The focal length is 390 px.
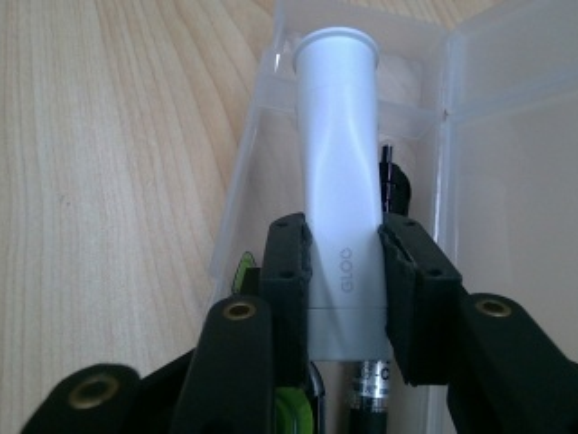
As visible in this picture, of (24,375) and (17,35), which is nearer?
(24,375)

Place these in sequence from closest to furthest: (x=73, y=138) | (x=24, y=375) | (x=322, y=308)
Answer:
(x=322, y=308), (x=24, y=375), (x=73, y=138)

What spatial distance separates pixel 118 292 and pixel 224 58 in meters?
0.102

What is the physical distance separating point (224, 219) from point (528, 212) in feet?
0.403

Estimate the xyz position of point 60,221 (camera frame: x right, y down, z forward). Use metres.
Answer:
(-0.080, 0.002, 0.142)

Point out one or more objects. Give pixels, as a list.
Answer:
- white tube [340,181]

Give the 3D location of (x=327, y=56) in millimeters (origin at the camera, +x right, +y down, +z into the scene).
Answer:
(9, -38, 93)

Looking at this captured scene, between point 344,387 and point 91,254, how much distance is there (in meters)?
0.097

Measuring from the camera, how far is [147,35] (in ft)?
0.549

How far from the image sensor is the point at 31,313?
0.132 m

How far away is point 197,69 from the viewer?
165 mm

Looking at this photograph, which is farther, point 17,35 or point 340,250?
point 17,35

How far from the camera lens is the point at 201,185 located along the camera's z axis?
15.0cm

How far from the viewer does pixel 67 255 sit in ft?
0.455

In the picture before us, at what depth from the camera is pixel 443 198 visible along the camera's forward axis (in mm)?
156

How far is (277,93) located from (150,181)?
0.203ft

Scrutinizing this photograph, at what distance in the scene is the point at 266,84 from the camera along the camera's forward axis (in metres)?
0.165

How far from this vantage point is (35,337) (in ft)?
0.428
